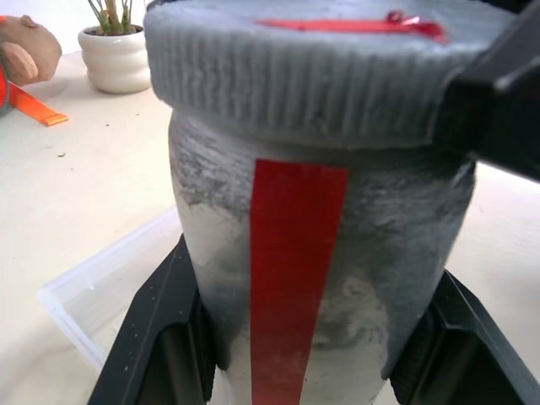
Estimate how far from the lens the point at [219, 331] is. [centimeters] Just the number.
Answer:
6.4
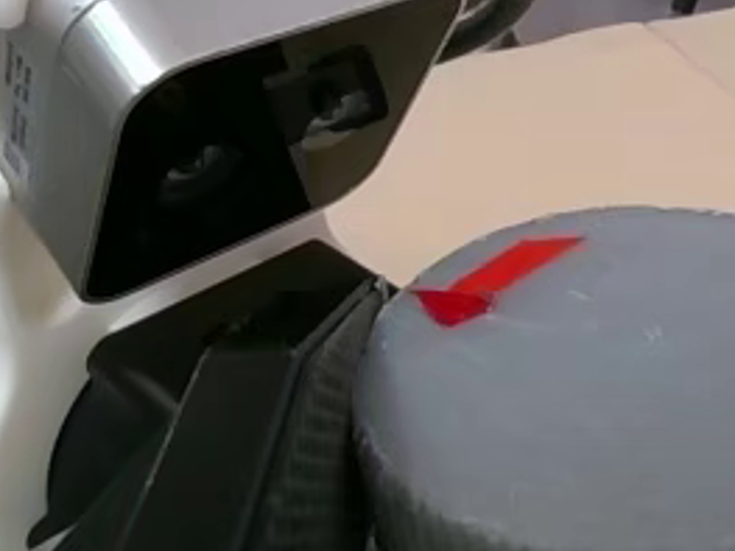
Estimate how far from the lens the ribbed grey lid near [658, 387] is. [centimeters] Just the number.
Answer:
8.1
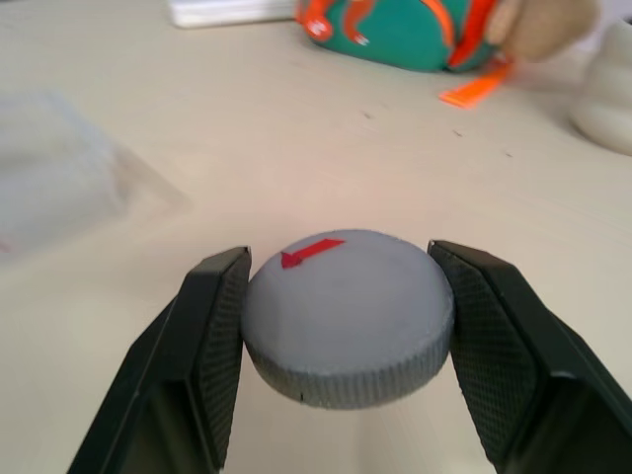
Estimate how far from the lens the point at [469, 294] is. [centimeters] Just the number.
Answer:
7.6
